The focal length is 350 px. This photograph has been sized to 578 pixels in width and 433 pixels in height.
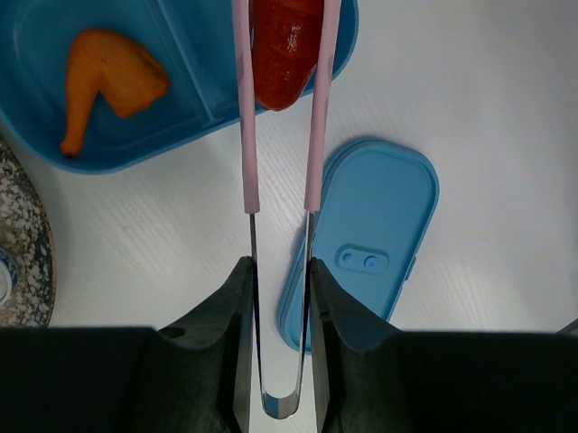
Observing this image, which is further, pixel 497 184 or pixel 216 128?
pixel 497 184

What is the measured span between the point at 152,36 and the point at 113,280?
0.531 feet

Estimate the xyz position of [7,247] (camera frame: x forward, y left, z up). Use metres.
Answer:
(0.213, 0.173, -0.017)

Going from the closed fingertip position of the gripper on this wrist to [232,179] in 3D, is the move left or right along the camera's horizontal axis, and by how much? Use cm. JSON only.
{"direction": "left", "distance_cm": 3.8}

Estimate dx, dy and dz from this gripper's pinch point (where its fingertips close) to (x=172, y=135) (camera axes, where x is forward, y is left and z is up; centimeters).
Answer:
(6.4, 7.0, 7.0)

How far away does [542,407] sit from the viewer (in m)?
0.030

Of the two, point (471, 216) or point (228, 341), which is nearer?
point (228, 341)

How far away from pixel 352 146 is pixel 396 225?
0.246 ft

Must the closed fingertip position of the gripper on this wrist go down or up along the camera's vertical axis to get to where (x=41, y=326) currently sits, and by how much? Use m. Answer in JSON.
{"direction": "down", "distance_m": 0.049}

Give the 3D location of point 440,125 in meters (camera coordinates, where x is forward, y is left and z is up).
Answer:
(0.272, -0.117, 0.073)

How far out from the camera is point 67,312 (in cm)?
24.4

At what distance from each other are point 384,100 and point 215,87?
0.395ft

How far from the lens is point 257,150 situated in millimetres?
243

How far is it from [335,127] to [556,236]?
0.261 m

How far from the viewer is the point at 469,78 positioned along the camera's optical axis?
266 millimetres

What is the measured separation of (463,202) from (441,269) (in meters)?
0.063

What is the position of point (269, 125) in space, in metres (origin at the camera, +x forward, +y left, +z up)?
(0.240, 0.014, 0.064)

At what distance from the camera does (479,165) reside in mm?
293

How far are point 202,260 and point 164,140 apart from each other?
92mm

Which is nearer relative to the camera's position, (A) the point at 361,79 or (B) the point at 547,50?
(A) the point at 361,79

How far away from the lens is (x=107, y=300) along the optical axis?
0.249m

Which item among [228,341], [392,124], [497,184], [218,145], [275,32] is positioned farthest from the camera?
[497,184]

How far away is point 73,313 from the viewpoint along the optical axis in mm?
245

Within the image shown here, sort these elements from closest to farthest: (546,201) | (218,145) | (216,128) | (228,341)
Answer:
(228,341) < (216,128) < (218,145) < (546,201)

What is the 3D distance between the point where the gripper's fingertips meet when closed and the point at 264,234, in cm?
11.6

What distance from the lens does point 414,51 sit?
0.817 feet

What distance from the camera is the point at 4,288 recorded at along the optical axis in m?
0.198
